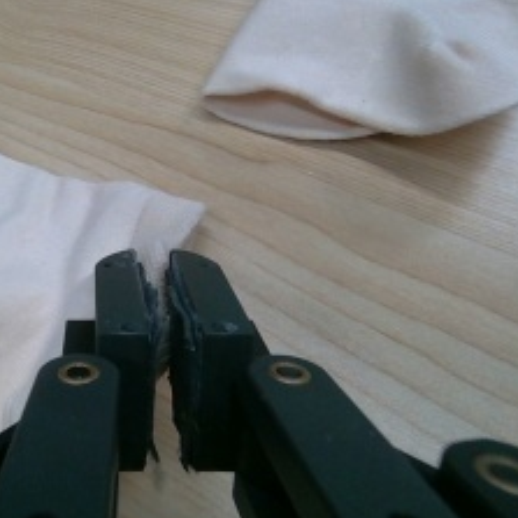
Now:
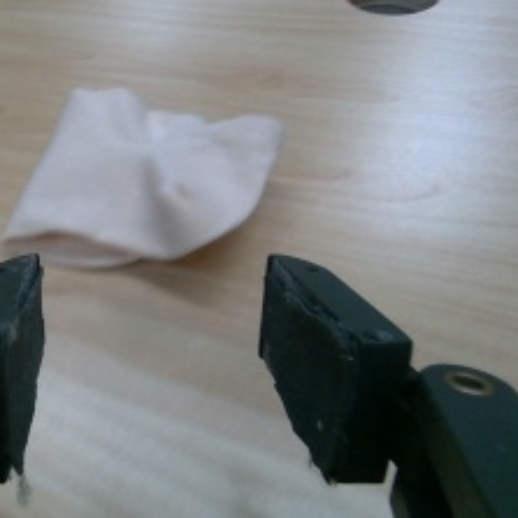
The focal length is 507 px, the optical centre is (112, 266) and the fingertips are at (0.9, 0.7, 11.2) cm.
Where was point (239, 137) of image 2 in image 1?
out of view
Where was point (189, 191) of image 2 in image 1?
[470, 50]
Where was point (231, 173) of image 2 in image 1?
out of view
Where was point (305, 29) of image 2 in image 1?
out of view
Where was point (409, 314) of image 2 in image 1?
out of view
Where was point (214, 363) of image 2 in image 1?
[459, 262]
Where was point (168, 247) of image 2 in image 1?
[421, 120]
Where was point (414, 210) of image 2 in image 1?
out of view
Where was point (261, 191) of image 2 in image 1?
out of view
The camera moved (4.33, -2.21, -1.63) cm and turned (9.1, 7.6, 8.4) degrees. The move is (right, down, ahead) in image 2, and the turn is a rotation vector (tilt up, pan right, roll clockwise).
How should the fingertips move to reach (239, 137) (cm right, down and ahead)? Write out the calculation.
In image 1: out of view, so can't triangulate
Estimated depth ~ 19.1 cm
Right of the camera = (x - centre x) * depth / focal length = (239 - 112) * 19.1 / 507 = 4.8 cm
Down from the camera = (y - centre y) * depth / focal length = (137 - 266) * 19.1 / 507 = -4.9 cm
From the fingertips = (right, down, depth) - fingertips = (4.8, -4.9, 19.1) - (0.9, 0.7, 11.2) = (3.9, -5.6, 7.9) cm
Between the fingers? no
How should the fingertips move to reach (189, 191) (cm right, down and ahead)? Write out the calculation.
In image 1: (470, 50)
Lens distortion: small
Corrected for the turn = (470, 50) rotated by (-9.1, -7.6, -8.4) degrees = (337, 113)
Shift in x = 337 - 189 = 148 px
Pixels from centre = 337 - 112 = 225 px
Depth = (focal length * move right - pixels from centre * move ahead) / shift = (507 * 4.33 - 225 * (-1.63)) / 148 = (2195.31 - (-366.75)) / 148 = 2562.06 / 148 = 17.3 cm
Right of the camera = (x - centre x) * depth / focal length = (189 - 112) * 17.3 / 507 = 2.6 cm
Down from the camera = (y - centre y) * depth / focal length = (191 - 266) * 17.3 / 507 = -2.6 cm
From the fingertips = (right, down, depth) - fingertips = (2.6, -2.6, 17.3) - (0.9, 0.7, 11.2) = (1.7, -3.3, 6.1) cm
Between the fingers? no
